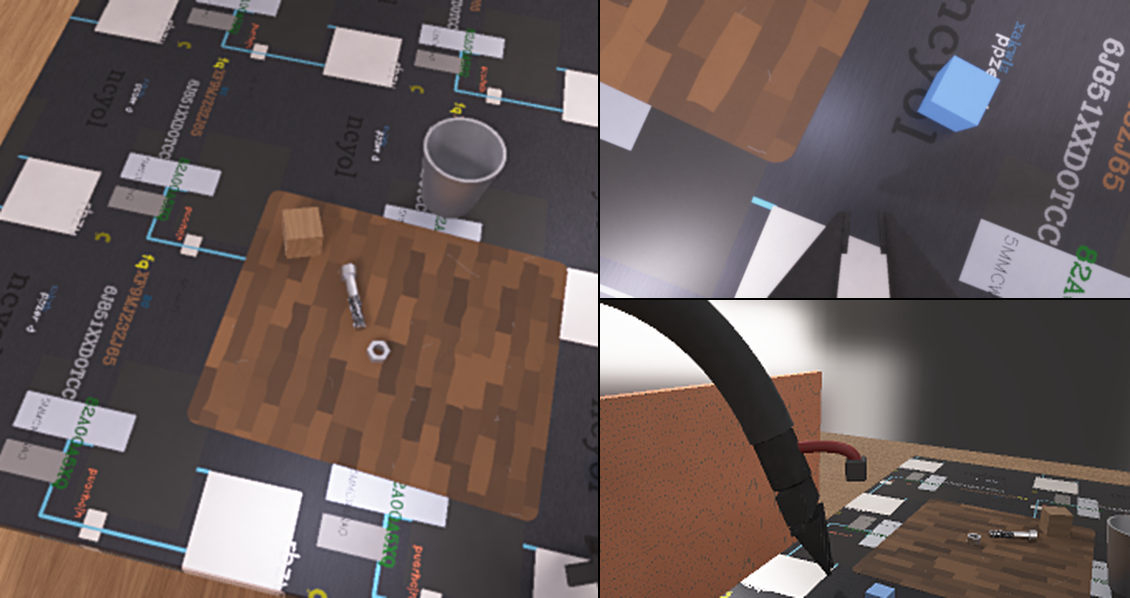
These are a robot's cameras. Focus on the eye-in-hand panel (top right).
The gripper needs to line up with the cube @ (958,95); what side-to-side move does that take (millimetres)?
44 mm to the right, approximately.
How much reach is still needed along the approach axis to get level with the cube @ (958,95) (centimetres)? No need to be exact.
About 2 cm, forward only.
